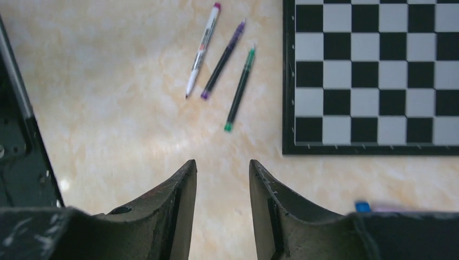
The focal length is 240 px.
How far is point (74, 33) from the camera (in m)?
0.323
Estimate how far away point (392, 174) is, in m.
0.318
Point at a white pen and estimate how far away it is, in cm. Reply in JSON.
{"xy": [215, 10], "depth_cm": 31.2}
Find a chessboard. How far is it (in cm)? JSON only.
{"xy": [372, 49], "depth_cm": 29.7}
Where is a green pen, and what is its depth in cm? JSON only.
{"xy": [246, 71], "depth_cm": 31.5}
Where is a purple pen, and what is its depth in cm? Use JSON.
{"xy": [227, 53], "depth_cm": 31.4}
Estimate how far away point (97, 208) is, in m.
0.324
